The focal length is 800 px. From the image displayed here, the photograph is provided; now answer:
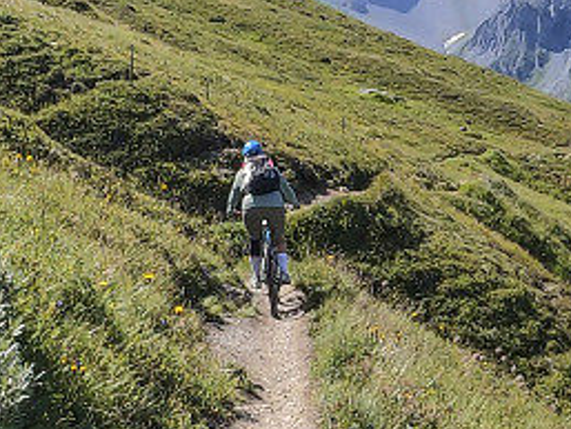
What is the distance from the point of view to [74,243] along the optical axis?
1378 centimetres

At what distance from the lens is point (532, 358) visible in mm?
22367

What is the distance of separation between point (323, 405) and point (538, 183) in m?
50.6

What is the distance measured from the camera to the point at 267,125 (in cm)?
3105

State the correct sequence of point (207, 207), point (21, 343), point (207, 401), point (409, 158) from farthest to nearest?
1. point (409, 158)
2. point (207, 207)
3. point (207, 401)
4. point (21, 343)

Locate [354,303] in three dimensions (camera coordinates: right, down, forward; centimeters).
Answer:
(149, 194, 1755)

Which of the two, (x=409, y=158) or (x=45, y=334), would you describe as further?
(x=409, y=158)

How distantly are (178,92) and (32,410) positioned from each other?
70.7ft

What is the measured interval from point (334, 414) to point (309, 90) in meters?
55.9

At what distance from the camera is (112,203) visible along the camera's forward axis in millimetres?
19371

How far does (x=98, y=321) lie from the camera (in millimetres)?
10971

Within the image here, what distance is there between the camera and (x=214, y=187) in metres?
23.4

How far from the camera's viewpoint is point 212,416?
11.2 m

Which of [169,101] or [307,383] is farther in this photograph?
[169,101]

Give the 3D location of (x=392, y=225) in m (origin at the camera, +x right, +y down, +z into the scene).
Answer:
(3.20, 0.32, 24.26)

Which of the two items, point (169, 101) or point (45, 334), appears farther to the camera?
point (169, 101)

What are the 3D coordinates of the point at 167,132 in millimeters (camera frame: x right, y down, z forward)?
(-3757, -2612, 25020)

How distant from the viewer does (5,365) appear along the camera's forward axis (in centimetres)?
750

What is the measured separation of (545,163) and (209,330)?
52.6 meters

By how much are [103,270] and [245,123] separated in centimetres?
1684

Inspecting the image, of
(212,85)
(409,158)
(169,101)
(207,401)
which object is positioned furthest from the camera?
(409,158)

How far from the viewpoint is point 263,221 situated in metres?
17.2

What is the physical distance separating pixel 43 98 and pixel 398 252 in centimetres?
1253
